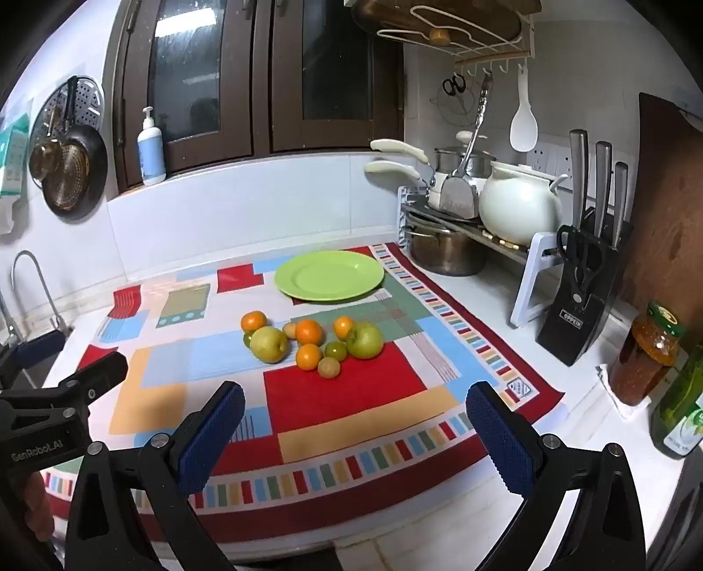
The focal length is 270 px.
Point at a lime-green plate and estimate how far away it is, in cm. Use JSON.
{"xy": [316, 276], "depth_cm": 55.7}
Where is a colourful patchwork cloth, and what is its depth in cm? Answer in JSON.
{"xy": [318, 453], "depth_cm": 24.0}
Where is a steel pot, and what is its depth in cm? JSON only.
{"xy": [440, 251], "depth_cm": 54.5}
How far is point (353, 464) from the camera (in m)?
0.23
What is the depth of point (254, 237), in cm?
58.2
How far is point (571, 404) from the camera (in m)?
0.26
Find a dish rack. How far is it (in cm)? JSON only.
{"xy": [540, 256], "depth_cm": 32.9}
